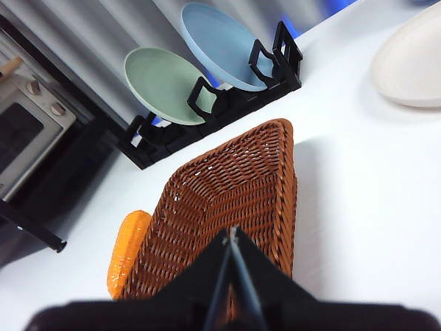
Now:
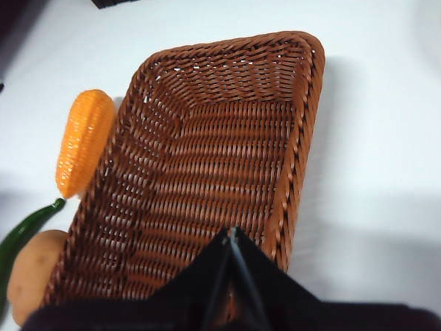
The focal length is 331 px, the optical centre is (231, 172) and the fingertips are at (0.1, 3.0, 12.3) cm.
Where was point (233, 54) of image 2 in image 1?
[233, 148]
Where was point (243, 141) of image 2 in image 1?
[252, 205]
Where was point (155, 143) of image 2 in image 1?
[185, 228]
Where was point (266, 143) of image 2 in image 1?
[266, 202]
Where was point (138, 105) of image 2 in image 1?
[170, 203]
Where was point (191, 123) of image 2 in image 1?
[212, 210]
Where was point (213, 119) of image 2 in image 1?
[229, 201]
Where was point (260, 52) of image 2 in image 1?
[251, 141]
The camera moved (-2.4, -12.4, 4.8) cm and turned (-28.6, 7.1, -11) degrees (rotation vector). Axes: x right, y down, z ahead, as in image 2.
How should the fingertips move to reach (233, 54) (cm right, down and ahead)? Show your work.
Match in image 1: (233, 148)
Lens distortion: small
With the camera's turn undone = (233, 148) rotated by (28.6, -7.1, 11) degrees = (211, -44)
Parallax in y = -44 - 54 = -98 px
Pixels from centre = -44 - 172 = -216 px
Depth = (focal length * move down - pixels from centre * move ahead) / parallax = (331 * (-12.4) - (-216) * 4.8) / (-98) = (-4104.4 - (-1036.8)) / (-98) = -3067.6 / (-98) = 31.3 cm
Right of the camera = (x - centre x) * depth / focal length = (233 - 231) * 31.3 / 331 = 0.2 cm
Down from the camera = (y - centre y) * depth / focal length = (54 - 172) * 31.3 / 331 = -11.2 cm
Offset = (right, down, depth) - fingertips = (0.2, -11.2, 31.3) - (0.1, 3.0, 12.3) = (0.1, -14.2, 19.0) cm
Is that point where the fingertips would close? no
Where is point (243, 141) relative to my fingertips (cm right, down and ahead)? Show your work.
Match in image 1: (252, 205)
Lens distortion: small
With the camera's turn undone = (252, 205) rotated by (28.6, -7.1, 11) degrees = (220, 33)
Parallax in y = 33 - 141 = -108 px
Pixels from centre = 33 - 172 = -139 px
Depth = (focal length * move down - pixels from centre * move ahead) / parallax = (331 * (-12.4) - (-139) * 4.8) / (-108) = (-4104.4 - (-667.2)) / (-108) = -3437.2 / (-108) = 31.8 cm
Right of the camera = (x - centre x) * depth / focal length = (243 - 231) * 31.8 / 331 = 1.2 cm
Down from the camera = (y - centre y) * depth / focal length = (141 - 172) * 31.8 / 331 = -3.0 cm
Offset = (right, down, depth) - fingertips = (1.2, -3.0, 31.8) - (0.1, 3.0, 12.3) = (1.1, -6.0, 19.5) cm
Is that point where the fingertips would close? no
